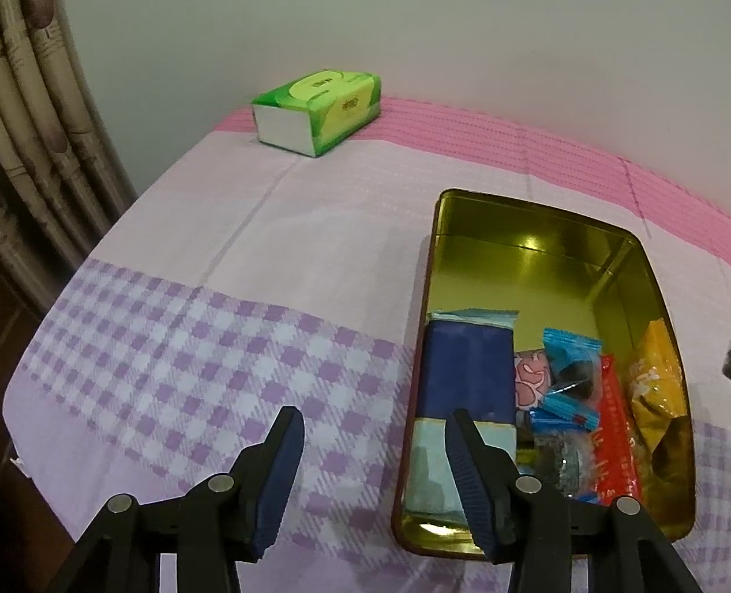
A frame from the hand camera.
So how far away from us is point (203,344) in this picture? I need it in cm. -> 22.9 centimeters
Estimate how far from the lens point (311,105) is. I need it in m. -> 0.328 meters
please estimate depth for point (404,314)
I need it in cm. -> 24.3 centimeters
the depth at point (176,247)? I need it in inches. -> 11.5 inches
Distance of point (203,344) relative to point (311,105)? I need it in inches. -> 10.2 inches
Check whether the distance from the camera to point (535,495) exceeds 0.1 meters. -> No
